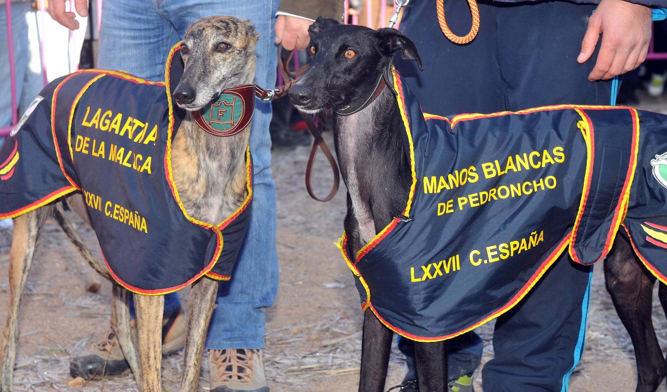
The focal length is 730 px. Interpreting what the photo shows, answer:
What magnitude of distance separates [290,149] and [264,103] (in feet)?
15.2

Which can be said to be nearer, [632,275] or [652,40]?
[632,275]

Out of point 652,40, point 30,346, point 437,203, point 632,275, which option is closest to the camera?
point 437,203

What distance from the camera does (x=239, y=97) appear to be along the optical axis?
7.78ft

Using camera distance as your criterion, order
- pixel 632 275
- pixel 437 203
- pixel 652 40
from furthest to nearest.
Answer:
pixel 652 40
pixel 632 275
pixel 437 203

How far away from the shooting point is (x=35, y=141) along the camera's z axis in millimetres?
2697

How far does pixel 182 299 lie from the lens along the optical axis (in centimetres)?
384

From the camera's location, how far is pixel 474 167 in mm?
2164

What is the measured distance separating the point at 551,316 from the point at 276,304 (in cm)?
176

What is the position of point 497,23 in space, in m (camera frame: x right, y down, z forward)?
(0.53, -0.56, 2.40)

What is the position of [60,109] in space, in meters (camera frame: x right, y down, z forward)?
(-0.99, -0.31, 2.66)

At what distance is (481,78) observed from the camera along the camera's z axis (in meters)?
2.41

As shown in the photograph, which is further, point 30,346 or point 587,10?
point 30,346

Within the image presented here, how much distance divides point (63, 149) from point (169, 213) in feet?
2.06

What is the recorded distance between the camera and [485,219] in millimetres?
2189

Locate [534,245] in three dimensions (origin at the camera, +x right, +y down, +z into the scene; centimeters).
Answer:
(62, 15, 224)

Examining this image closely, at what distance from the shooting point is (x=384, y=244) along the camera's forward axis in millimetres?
2094

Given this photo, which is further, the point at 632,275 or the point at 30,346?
the point at 30,346

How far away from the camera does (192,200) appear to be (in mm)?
2371

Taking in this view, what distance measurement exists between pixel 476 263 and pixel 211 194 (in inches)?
34.6

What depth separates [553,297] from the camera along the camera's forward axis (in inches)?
96.9

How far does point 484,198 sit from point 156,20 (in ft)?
4.72

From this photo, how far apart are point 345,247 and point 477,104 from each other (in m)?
0.66
